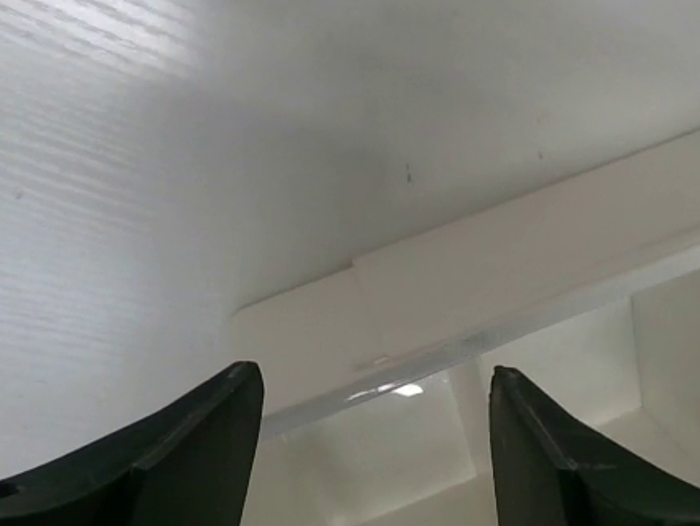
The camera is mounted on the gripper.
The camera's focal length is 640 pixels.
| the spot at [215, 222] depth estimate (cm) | 23.0 |
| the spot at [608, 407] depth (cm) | 28.9 |
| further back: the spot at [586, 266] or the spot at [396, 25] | spot at [396, 25] |
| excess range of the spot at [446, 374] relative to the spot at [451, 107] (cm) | 3.7 |
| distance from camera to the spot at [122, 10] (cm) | 20.2 |
